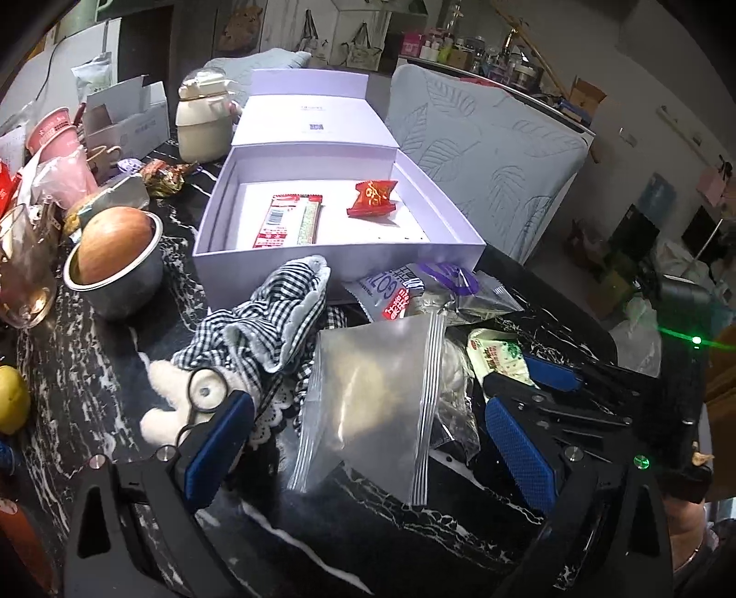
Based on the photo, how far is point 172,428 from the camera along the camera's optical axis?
0.311 feet

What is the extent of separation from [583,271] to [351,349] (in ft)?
8.45

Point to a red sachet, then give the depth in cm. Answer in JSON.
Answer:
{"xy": [373, 198], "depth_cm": 28.8}

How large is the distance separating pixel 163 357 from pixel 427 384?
0.587ft

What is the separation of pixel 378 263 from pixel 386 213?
12.3 centimetres

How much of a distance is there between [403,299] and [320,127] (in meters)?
0.31

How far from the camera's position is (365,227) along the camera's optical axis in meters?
0.29

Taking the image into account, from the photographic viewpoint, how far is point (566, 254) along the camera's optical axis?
1964 millimetres

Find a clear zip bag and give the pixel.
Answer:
[373,391]

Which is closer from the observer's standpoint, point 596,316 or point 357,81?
point 357,81

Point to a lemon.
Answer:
[12,400]

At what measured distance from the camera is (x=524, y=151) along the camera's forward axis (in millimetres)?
438

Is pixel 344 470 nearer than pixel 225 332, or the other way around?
pixel 225 332

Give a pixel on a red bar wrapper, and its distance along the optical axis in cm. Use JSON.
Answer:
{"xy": [288, 223], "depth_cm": 25.8}

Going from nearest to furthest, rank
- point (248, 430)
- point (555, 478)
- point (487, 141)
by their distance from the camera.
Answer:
point (555, 478)
point (248, 430)
point (487, 141)

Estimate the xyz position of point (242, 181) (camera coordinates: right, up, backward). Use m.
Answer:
(-0.163, 0.169, -0.316)

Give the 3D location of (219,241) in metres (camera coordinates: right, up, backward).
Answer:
(-0.129, 0.061, -0.219)

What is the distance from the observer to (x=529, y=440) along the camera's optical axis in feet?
0.24

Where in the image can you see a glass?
(23,272)

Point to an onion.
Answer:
[115,258]

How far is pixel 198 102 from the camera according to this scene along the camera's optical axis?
0.895ft

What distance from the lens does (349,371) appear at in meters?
0.13

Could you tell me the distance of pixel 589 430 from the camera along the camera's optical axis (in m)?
0.10
